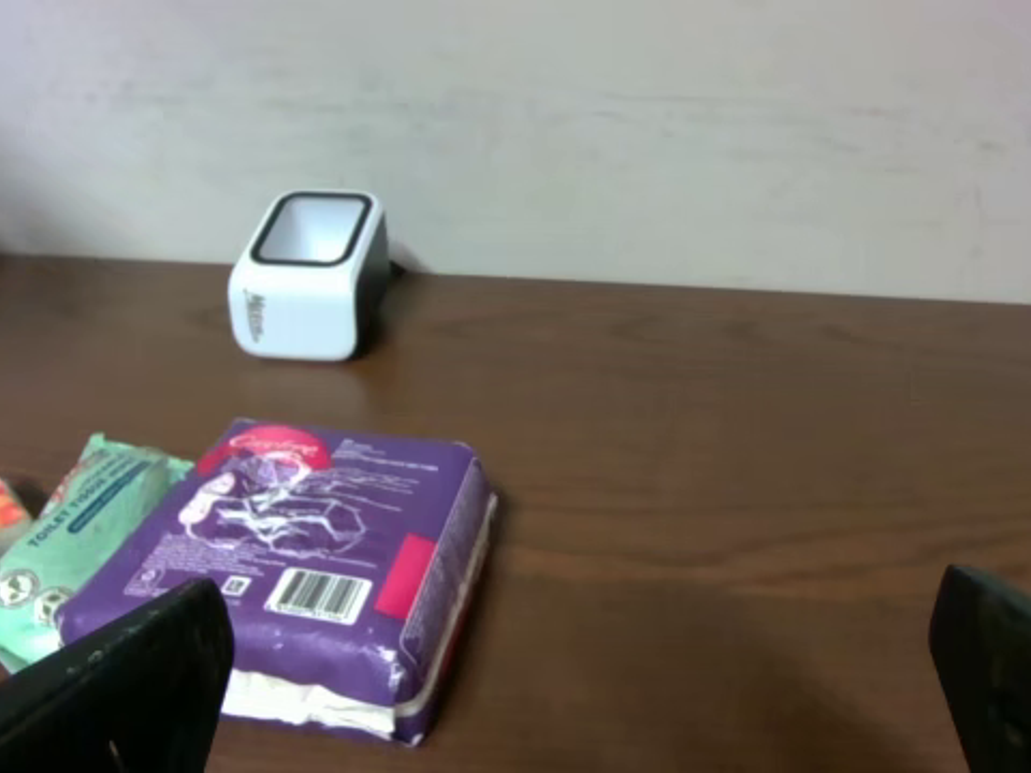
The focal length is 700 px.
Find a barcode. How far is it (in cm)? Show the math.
Position in the image: (314, 593)
Endpoints: (275, 587), (361, 603)
Size in pixels = √((361 - 275)² + (603 - 587)²) = 87 px
Actual size ≈ 3.0 cm
Depth = focal length · actual size / size in pixels = 700 · 3.0 / 87 = 24.1 cm
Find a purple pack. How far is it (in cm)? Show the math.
Position in the image: (329, 522)
Endpoints: (123, 546), (467, 598)
Size in pixels = √((467 - 123)² + (598 - 546)²) = 348 px
Actual size ≈ 12.7 cm
Depth = focal length · actual size / size in pixels = 700 · 12.7 / 348 = 25.5 cm
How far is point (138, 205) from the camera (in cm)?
59.5
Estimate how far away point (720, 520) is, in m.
0.349
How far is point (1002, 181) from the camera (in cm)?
51.9
